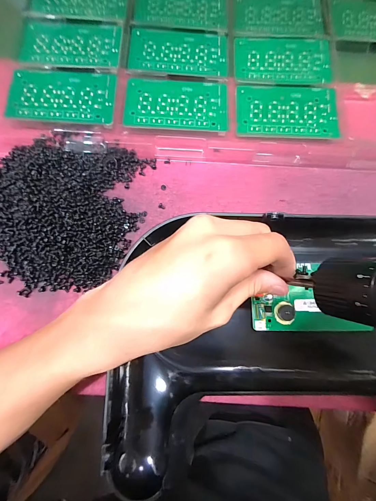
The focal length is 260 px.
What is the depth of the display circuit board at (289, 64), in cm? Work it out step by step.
Opposite edges: (234, 61), (331, 61)
Actual span ~ 10.9 cm
Span in the image = 331 - 234 = 97 px
Depth = focal length * actual span / span in the image = 260 * 10.9 / 97 = 29.2 cm
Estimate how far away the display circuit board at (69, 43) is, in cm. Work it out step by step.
Opposite edges: (21, 41), (120, 48)
Actual span ~ 10.7 cm
Span in the image = sqrt((120 - 21)**2 + (48 - 41)**2) = 99 px
Depth = focal length * actual span / span in the image = 260 * 10.7 / 99 = 28.1 cm
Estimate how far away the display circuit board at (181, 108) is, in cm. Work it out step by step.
Opposite edges: (124, 102), (227, 108)
Actual span ~ 10.7 cm
Span in the image = sqrt((227 - 124)**2 + (108 - 102)**2) = 103 px
Depth = focal length * actual span / span in the image = 260 * 10.7 / 103 = 27.0 cm
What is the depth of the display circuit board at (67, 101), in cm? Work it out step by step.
Opposite edges: (8, 93), (114, 100)
Actual span ~ 10.8 cm
Span in the image = sqrt((114 - 8)**2 + (100 - 93)**2) = 106 px
Depth = focal length * actual span / span in the image = 260 * 10.8 / 106 = 26.5 cm
